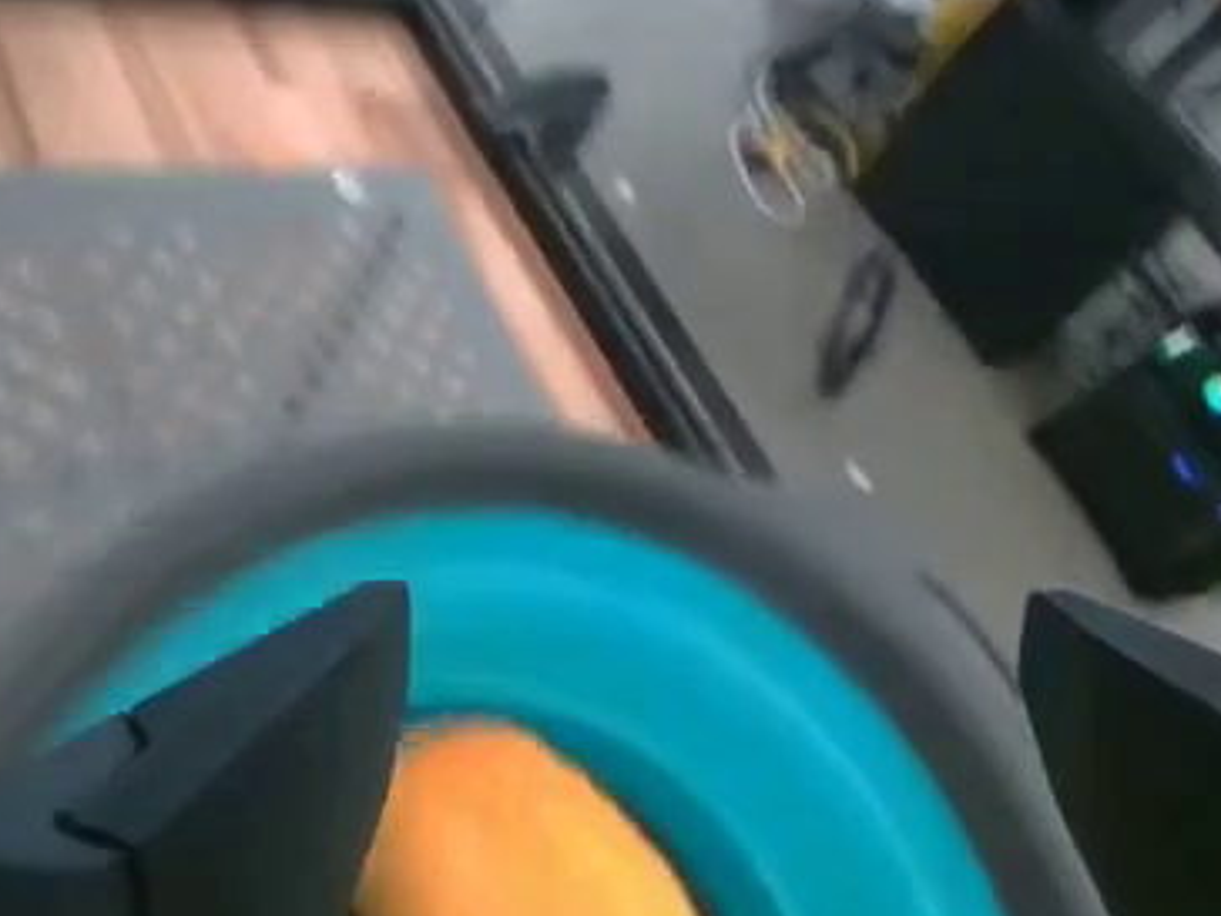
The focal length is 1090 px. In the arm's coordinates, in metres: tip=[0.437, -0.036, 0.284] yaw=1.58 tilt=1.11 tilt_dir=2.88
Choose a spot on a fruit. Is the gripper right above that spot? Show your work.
Fruit: pixel (528, 877)
Where the gripper would land: (419, 883)
Error right in the image ~ 0.018 m
Error up in the image ~ 0.003 m
Image right, in the arm's axes = (cos(yaw), sin(yaw)) = (cos(1.58), sin(1.58)) = (-0.009, 1.000)
Image up, in the arm's axes = (-sin(yaw), cos(yaw)) = (-1.000, -0.009)
Move = error right * image right + error up * image up = 0.018 * (-0.009, 1.000) + 0.003 * (-1.000, -0.009) = (-0.003, 0.018) m
Goal = tip + move = (0.437, -0.036) + (-0.003, 0.018) = (0.434, -0.018) m
Distance to move = sqrt((-0.003)**2 + 0.018**2) = 0.018 m
Lined up (within 0.02 m)? 0.018 < 0.02, so yes
